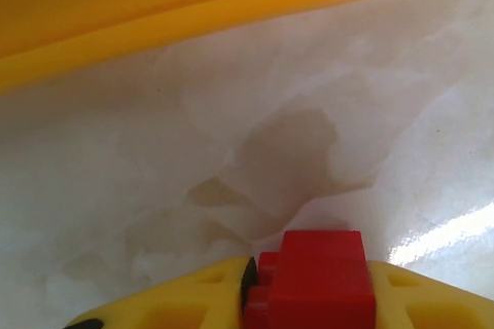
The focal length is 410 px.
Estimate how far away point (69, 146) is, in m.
0.10
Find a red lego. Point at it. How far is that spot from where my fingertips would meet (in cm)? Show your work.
Where the fingertips would meet: pixel (308, 279), depth ~ 9.4 cm
Red lego: pixel (317, 321), depth ~ 7.2 cm
Ahead = object depth - fingertip depth = 7.2 - 9.4 = -2.2 cm
Right of the fingertips ~ 0.1 cm
Down from the fingertips ~ -0.1 cm
Total distance = sqrt(ahead**2 + right**2 + down**2) = sqrt((-2.2)**2 + 0.1**2 + (-0.1)**2) = 2.2 cm
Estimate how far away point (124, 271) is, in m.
0.10
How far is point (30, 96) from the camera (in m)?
0.09
